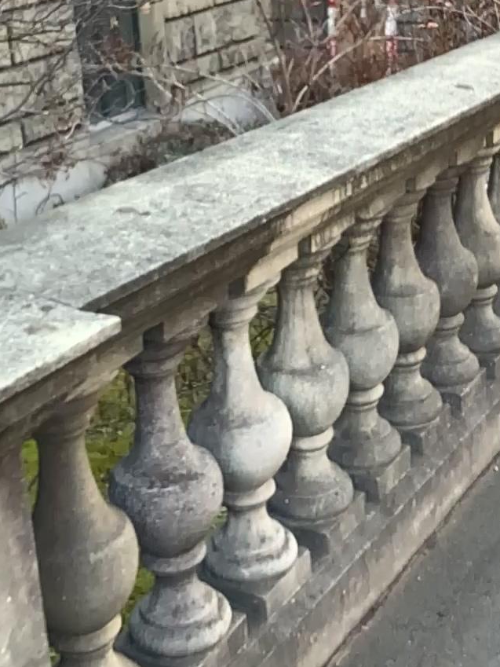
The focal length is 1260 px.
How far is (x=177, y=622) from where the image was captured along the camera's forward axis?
2318 millimetres

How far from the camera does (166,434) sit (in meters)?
2.18

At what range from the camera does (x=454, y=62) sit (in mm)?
3272

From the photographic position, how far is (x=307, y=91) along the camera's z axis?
408 centimetres

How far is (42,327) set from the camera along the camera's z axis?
1.58 m

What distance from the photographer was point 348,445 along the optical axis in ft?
9.30

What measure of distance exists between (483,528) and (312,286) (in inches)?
33.3

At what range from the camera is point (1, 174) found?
7.92ft

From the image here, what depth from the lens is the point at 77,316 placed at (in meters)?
1.65

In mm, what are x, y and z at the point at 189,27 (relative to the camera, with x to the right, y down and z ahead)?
(-151, -761, 3082)

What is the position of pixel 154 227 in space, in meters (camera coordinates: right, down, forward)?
(-0.15, -0.16, 1.95)

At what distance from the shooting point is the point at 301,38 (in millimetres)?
4130

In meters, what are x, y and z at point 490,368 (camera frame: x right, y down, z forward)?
(0.66, 0.09, 3.52)
